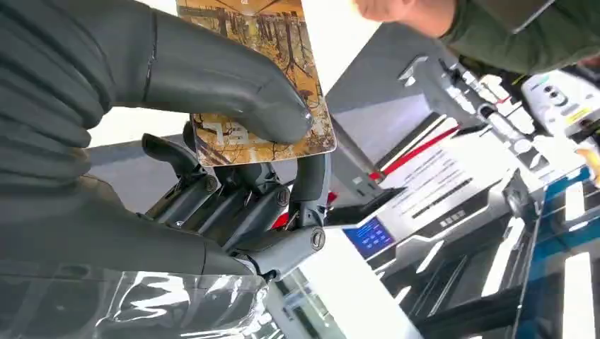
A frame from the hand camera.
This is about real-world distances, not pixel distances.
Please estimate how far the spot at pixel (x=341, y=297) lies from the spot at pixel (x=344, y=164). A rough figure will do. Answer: 2.7 m
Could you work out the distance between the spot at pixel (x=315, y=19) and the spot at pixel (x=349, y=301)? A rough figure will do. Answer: I'd say 3.9 m.
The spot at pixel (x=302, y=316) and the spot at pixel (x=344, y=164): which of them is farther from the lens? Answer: That would be the spot at pixel (x=302, y=316).
